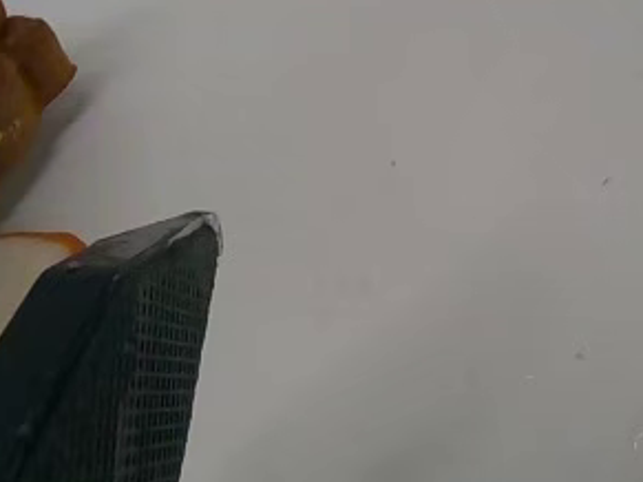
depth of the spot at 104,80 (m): 0.24
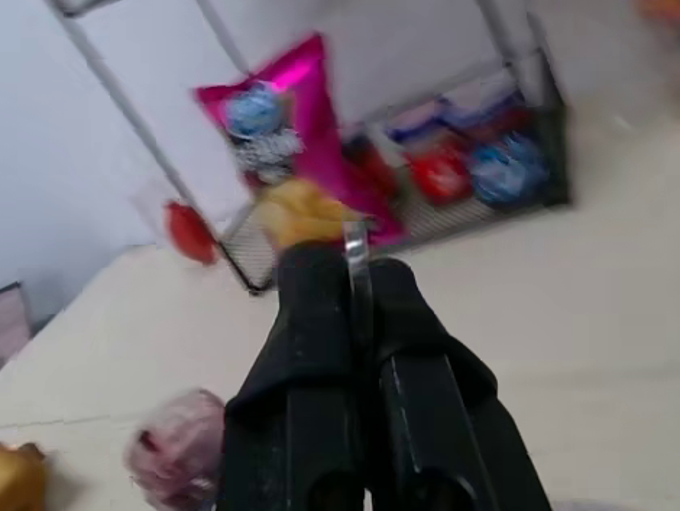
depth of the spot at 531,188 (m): 0.44
